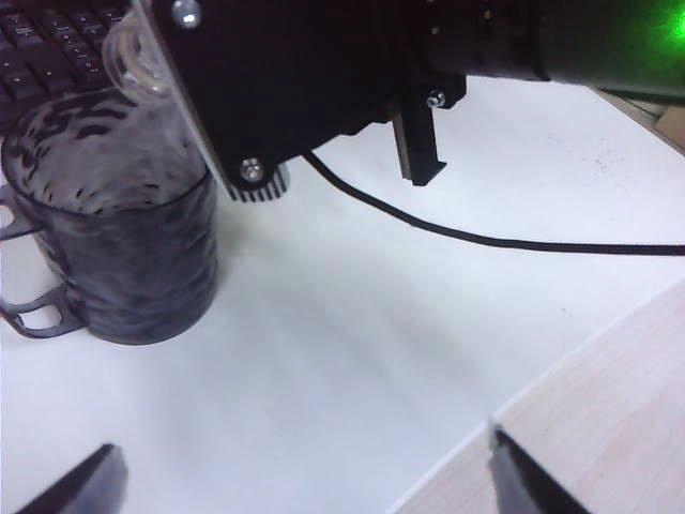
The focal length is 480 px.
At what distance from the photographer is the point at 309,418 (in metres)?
0.238

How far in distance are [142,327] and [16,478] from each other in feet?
0.252

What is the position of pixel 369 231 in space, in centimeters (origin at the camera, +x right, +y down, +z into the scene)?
(1.2, -1.7, 32.0)

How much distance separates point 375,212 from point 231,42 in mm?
217

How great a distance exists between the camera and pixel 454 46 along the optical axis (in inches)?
5.91

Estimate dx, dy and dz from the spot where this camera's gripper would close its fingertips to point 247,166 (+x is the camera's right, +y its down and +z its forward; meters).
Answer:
(-0.021, -0.064, 0.045)

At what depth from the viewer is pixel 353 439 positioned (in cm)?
23.6

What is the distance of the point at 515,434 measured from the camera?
0.255 metres

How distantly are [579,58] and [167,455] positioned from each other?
21.7 centimetres

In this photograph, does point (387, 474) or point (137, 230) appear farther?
point (387, 474)

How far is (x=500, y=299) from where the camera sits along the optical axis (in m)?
0.307

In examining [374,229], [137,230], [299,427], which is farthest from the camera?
[374,229]

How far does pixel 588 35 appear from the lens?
0.409ft

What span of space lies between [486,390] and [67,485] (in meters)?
0.225

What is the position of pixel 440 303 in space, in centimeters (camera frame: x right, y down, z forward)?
(5.4, 2.8, 29.6)

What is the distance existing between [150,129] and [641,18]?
0.197m

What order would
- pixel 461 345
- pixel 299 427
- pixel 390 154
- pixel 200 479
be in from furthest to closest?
pixel 390 154 > pixel 461 345 > pixel 299 427 > pixel 200 479

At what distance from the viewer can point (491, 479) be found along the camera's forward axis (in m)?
0.238

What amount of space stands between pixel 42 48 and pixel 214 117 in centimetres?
28.2

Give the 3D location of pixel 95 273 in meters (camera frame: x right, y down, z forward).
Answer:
(-0.103, 0.006, 0.196)

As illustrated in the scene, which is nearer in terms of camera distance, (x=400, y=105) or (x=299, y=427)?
(x=400, y=105)

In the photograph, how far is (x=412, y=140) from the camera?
205 mm

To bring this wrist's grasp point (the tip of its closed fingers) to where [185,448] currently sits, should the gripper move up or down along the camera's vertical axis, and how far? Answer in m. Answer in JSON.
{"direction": "down", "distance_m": 0.047}

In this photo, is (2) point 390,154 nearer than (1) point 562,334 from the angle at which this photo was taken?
No

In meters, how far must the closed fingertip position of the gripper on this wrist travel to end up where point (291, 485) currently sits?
0.140

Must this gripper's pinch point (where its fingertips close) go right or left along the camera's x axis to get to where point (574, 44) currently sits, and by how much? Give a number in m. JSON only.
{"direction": "right", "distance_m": 0.068}

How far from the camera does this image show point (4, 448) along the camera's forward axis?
204 millimetres
